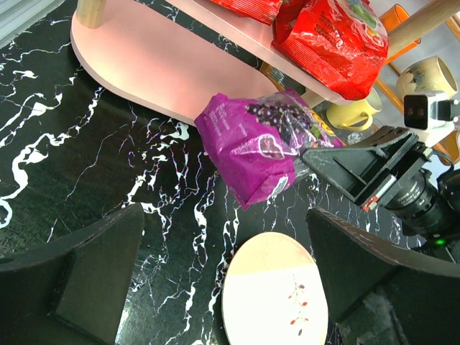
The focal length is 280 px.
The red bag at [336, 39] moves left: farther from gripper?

nope

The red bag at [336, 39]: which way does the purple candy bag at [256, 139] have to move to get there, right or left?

right

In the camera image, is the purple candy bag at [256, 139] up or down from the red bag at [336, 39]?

down

